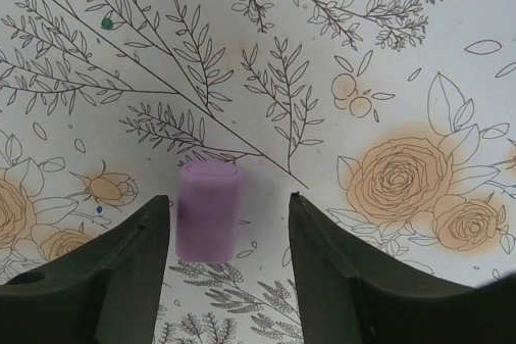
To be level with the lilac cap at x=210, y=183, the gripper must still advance 0.6 centimetres.
